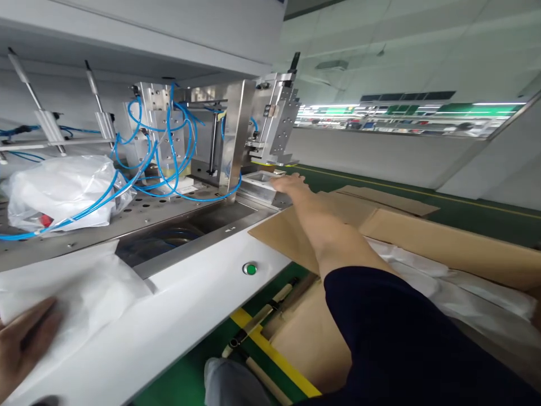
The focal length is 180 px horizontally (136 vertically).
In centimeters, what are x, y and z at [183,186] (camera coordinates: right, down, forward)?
(-26.3, -6.9, 50.4)

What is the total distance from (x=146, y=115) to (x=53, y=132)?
1.011 ft

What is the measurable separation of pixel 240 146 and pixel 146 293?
1.467ft

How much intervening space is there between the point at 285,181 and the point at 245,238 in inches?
9.48

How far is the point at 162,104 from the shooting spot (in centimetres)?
38.8

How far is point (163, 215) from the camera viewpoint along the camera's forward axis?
1.238 feet

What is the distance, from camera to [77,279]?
202 millimetres

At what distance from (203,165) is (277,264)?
0.66 meters

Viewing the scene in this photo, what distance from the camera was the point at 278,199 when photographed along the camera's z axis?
64.6 centimetres

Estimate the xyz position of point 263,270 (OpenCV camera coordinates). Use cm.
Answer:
(-1.8, 20.2, 42.3)

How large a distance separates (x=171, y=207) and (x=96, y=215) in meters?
0.18

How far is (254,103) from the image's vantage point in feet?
1.61

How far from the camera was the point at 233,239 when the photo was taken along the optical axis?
1.336ft

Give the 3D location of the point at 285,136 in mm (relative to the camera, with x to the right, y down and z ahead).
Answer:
(39, -260, 571)

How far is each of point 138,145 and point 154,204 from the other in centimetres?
23.8

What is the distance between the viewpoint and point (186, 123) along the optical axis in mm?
421

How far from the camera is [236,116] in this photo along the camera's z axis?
1.266 ft

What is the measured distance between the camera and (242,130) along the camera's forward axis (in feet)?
1.39

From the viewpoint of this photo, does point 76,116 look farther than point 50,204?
Yes
